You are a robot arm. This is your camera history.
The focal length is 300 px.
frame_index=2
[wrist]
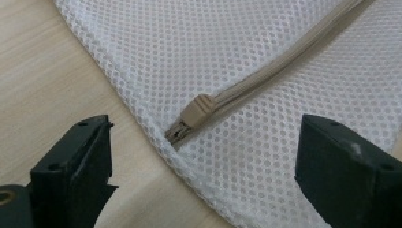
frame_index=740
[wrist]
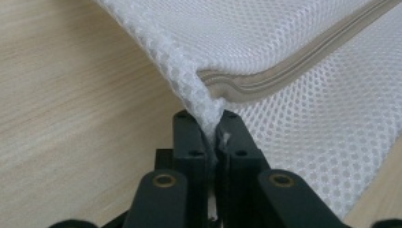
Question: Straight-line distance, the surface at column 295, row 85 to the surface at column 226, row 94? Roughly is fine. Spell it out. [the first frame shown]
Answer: four centimetres

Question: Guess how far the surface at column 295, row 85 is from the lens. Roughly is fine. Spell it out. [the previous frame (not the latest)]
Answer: seventeen centimetres

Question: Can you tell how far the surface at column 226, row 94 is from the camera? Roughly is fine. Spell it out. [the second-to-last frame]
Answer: sixteen centimetres

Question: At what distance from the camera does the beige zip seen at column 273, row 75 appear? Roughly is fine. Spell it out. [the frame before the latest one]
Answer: seventeen centimetres

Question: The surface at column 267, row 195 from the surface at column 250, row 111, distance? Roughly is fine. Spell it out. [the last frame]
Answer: eight centimetres

